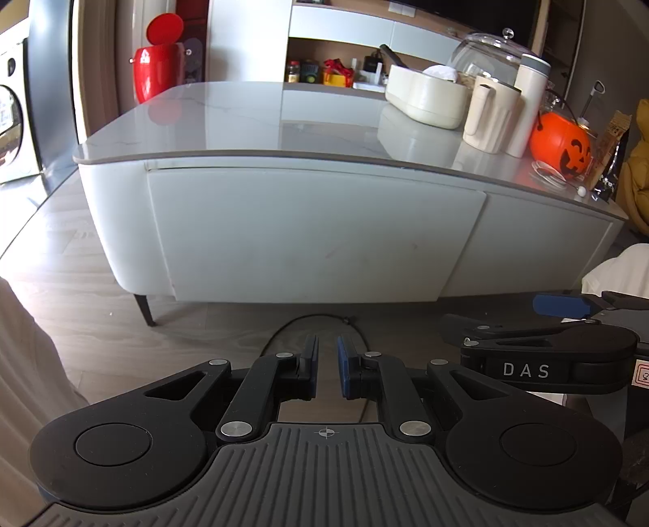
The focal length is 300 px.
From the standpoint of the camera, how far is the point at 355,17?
122.0 cm

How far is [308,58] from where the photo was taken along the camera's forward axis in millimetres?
1536

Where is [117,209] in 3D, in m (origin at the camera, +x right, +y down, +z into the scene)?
(-0.272, -0.077, 0.327)

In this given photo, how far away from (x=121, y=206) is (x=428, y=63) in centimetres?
204.9

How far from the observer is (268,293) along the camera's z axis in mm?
459

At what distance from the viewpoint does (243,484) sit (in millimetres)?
44

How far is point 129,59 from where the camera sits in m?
1.027

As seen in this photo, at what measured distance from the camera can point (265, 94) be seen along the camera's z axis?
1.837ft

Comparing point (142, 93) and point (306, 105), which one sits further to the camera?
point (142, 93)

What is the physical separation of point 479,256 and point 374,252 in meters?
0.194

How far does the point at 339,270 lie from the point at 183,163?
0.851 feet

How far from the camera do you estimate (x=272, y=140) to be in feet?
1.106

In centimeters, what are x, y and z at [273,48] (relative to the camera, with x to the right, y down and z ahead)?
(-27.2, -117.0, 128.9)

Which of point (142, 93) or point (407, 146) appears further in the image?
point (142, 93)

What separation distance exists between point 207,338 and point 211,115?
1.358 ft

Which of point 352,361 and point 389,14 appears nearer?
point 352,361

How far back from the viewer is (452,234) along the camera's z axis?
423 mm

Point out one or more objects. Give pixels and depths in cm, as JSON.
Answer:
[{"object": "cream container", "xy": [426, 99], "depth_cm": 49.2}, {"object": "grey tabletop", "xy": [243, 116], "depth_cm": 41.0}, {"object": "orange pumpkin bucket", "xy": [561, 148], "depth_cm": 42.3}, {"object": "cream pitcher", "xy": [488, 115], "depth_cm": 41.1}, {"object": "tall canister", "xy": [527, 106], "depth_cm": 42.3}]
